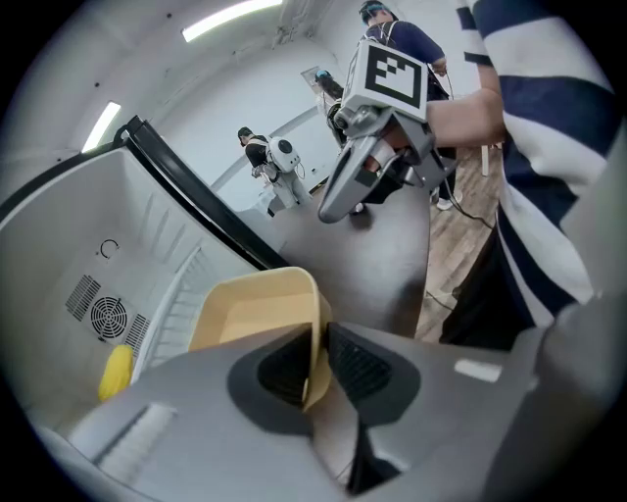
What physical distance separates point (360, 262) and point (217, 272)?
1.058ft

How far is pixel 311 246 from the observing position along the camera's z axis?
17.76 inches

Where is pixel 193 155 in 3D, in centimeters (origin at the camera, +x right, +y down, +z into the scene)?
(-224.4, -173.7, 196.7)

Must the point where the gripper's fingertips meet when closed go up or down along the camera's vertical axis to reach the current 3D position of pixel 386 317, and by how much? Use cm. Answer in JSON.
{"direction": "down", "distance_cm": 5.3}

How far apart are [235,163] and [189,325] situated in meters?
2.999

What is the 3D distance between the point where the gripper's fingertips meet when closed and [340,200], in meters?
0.115

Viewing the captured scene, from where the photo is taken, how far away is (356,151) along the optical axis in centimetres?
13.1

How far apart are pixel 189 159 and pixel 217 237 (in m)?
3.197

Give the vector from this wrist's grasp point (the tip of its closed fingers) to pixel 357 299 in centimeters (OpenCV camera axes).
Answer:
(6.7, 3.8, 14.9)

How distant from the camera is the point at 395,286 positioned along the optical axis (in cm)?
23.3

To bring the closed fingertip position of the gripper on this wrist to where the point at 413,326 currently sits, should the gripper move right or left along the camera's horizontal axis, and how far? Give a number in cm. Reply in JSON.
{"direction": "right", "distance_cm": 13.4}

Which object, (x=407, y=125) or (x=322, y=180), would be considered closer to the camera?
(x=407, y=125)

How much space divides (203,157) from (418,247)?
336.5 centimetres

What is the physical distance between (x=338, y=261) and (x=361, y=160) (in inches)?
9.88

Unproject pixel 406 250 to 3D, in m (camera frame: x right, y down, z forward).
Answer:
(0.175, 0.001, 0.263)

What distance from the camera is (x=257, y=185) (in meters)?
2.708

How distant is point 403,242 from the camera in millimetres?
276

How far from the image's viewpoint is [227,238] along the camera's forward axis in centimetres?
26.7

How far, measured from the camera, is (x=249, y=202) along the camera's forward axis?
281.8 centimetres

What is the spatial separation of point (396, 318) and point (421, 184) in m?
0.190

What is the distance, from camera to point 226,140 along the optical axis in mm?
2080

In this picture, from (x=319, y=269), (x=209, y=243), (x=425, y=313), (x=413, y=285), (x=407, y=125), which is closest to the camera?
(x=407, y=125)

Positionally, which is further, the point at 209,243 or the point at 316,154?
the point at 316,154

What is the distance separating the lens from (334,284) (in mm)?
309

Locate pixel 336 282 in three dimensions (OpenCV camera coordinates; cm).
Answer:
(4.4, 7.0, 31.0)

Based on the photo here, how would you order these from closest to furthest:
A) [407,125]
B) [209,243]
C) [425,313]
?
[407,125]
[209,243]
[425,313]

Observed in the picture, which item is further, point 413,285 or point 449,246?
point 449,246
